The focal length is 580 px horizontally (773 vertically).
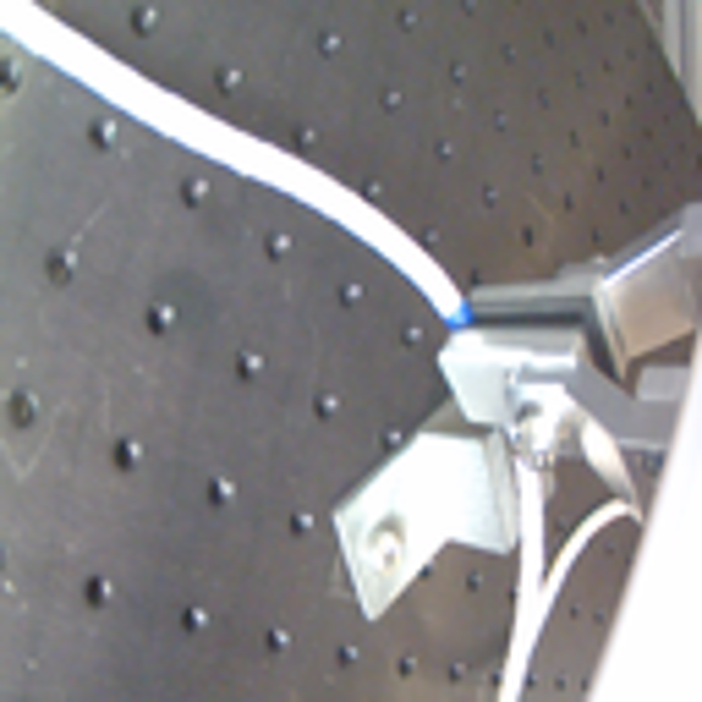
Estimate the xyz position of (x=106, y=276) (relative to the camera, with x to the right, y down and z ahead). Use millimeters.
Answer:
(-54, -13, 124)

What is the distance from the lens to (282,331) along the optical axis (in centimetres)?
15.2

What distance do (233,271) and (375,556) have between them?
7.1 centimetres

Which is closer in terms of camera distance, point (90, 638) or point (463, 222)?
point (90, 638)

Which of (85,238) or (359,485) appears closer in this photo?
(85,238)

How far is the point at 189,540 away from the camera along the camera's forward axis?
0.135 meters

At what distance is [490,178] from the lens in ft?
0.669

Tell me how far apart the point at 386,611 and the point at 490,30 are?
16.3 centimetres

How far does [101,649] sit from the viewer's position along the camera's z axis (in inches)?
4.77

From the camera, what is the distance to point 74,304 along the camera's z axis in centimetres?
12.0

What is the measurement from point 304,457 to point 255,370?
23 mm

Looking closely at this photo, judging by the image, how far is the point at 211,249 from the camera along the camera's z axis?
0.140m

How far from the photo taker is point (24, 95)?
0.369 feet

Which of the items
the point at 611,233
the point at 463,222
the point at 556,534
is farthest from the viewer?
the point at 611,233

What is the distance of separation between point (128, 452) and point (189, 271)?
1.39 inches

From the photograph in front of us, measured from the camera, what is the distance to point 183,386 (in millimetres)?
135

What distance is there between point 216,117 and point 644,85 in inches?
10.39

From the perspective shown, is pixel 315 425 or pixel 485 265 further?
pixel 485 265

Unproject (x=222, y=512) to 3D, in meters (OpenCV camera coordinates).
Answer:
(-0.031, 0.029, 0.141)

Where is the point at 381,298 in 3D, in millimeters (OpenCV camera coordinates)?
(10, -13, 172)

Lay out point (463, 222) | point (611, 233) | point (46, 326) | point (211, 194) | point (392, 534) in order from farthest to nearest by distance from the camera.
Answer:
point (611, 233) > point (463, 222) > point (392, 534) > point (211, 194) > point (46, 326)

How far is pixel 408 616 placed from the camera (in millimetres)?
177

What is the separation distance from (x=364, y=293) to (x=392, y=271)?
0.039ft
